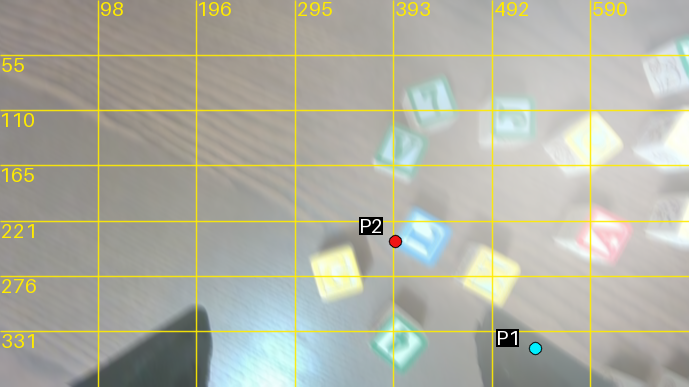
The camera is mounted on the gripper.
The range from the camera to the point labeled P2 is 10.0 in.
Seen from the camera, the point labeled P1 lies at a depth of 2.8 in.
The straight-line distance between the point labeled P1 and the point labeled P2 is 7.2 in.
